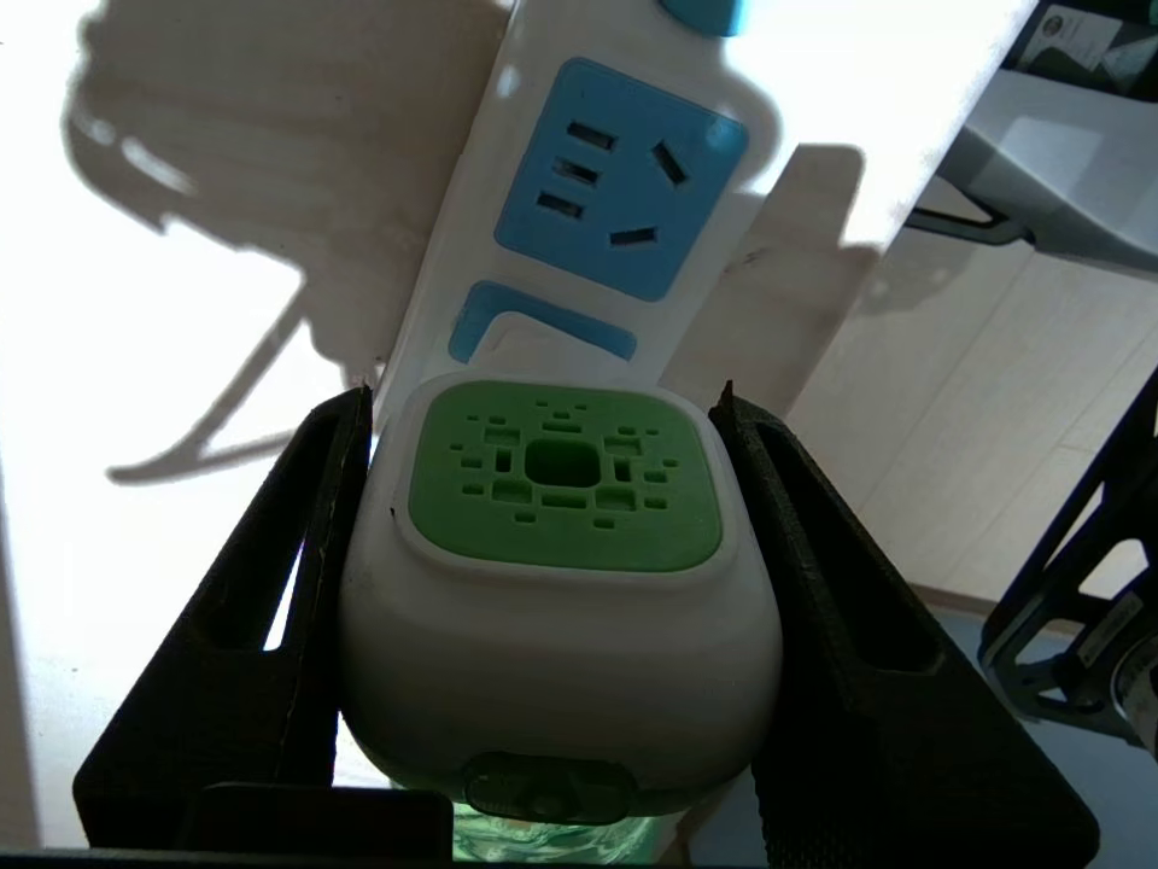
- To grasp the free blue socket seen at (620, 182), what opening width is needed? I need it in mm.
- 41 mm
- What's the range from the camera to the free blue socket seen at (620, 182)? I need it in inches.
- 6.3 in
